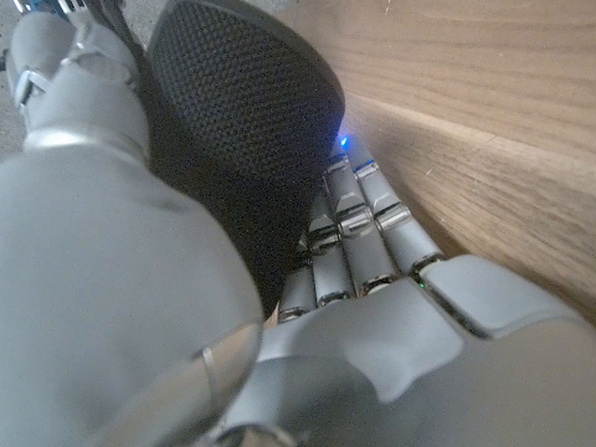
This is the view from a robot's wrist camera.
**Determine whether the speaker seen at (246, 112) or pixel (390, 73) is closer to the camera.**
the speaker seen at (246, 112)

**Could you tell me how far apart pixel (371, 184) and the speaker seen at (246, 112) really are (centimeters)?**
6.0 centimeters

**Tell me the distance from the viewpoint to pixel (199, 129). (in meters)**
0.086 meters

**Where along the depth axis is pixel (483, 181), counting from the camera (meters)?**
0.126 meters

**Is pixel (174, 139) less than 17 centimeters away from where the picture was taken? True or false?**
true

